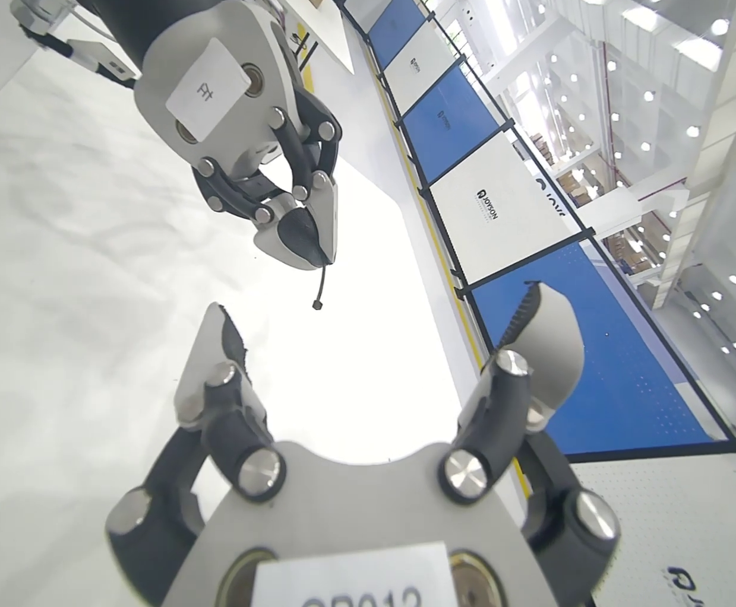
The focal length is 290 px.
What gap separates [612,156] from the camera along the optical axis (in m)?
4.045

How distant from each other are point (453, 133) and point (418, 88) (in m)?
1.055

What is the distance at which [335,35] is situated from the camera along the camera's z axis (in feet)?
3.927

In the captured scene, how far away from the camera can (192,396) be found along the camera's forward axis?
0.080 metres

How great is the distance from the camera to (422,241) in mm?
2406

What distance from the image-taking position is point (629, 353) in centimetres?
170.9

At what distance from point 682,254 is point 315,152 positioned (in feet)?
18.612

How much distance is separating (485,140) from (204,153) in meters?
3.125

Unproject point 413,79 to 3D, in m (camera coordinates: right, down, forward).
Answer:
(0.612, -2.972, 3.341)

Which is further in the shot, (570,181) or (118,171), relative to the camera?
(570,181)

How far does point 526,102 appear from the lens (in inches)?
170.01

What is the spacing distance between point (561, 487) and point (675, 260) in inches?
223.51

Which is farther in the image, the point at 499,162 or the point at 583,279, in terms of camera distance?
the point at 499,162

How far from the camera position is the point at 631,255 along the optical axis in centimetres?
394.2

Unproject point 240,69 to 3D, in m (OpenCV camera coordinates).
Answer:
(-0.059, -0.109, 0.118)

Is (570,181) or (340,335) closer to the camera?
(340,335)

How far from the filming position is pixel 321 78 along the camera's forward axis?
227.4cm
